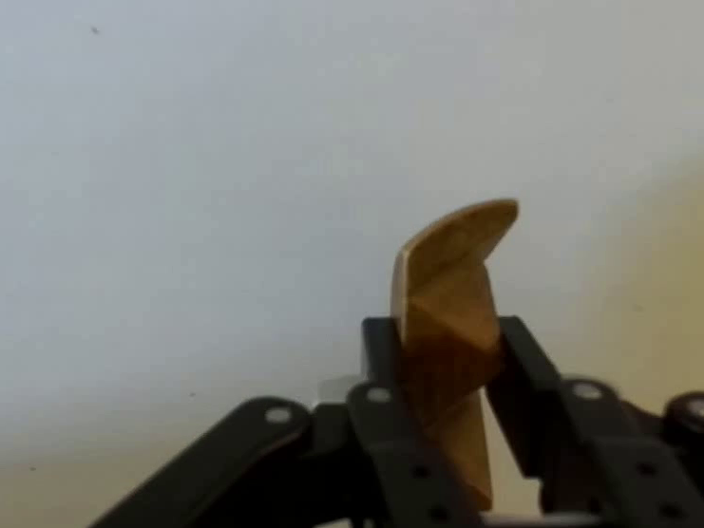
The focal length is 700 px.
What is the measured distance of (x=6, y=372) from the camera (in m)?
0.192

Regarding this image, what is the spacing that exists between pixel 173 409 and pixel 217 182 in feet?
0.227

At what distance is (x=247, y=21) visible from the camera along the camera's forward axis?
16.9cm

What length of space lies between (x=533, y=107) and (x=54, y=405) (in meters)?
0.156

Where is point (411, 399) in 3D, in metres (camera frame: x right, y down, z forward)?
(0.014, 0.032, 0.167)

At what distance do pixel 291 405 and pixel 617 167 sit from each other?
0.118 meters

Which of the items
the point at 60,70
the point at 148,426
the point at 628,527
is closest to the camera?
the point at 628,527

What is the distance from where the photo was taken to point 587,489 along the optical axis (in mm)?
108

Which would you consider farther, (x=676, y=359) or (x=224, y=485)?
(x=676, y=359)

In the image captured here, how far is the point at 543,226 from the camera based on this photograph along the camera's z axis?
195mm

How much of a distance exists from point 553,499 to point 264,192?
10.2 centimetres

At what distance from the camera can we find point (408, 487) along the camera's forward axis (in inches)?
3.70

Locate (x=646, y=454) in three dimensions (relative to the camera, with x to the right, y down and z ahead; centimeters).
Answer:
(4.3, 2.8, 10.3)

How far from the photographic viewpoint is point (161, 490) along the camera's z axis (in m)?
0.099

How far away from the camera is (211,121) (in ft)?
0.578

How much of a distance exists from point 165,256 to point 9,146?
4.8cm

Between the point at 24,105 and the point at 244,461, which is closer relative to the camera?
the point at 244,461

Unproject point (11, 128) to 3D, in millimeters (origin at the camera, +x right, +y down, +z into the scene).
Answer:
(-85, -34, 171)

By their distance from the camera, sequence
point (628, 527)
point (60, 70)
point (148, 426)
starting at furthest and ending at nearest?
point (148, 426) → point (60, 70) → point (628, 527)

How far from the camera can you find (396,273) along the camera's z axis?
173mm

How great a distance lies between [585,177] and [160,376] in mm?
131

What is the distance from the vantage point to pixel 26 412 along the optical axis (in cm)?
19.7

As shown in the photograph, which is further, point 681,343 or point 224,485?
point 681,343
